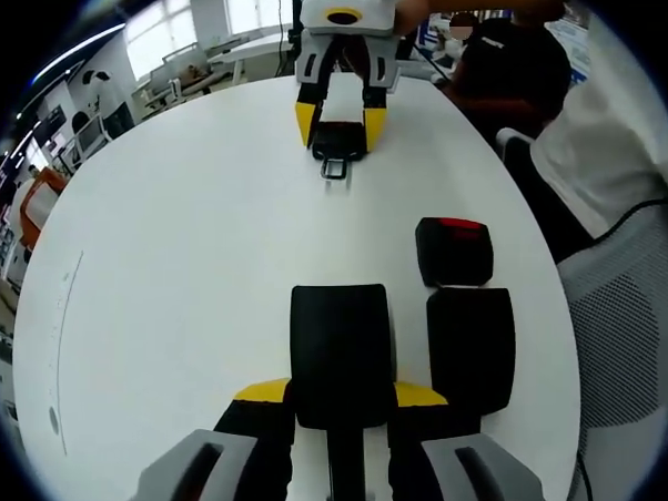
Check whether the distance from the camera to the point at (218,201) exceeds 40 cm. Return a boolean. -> false
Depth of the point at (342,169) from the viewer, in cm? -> 20 cm
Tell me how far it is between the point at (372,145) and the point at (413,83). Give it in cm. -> 34 cm
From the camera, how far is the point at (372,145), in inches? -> 9 in
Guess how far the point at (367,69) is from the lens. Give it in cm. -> 18 cm
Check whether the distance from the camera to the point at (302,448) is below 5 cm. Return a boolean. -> false
